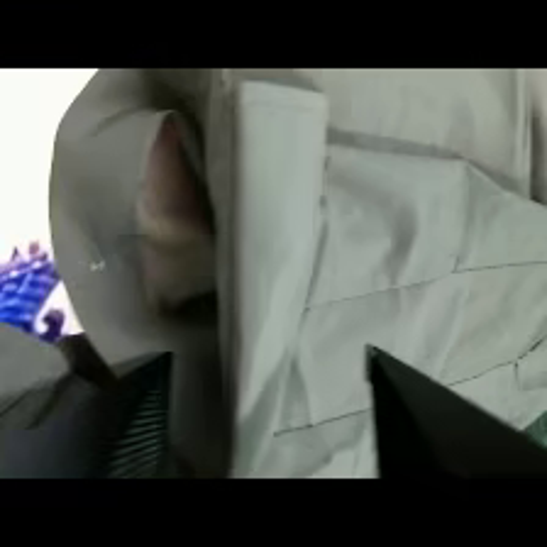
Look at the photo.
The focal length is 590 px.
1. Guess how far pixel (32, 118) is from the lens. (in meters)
Roughly 0.163 m.
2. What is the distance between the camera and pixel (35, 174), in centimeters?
Roughly 16.8 cm from the viewpoint.
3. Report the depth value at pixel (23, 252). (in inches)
6.8 in from the camera.
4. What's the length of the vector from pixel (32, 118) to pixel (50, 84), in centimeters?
I get 1.1 cm.
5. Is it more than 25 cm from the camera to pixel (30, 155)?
No
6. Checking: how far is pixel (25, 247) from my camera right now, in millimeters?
The camera is 173 mm from pixel (25, 247).
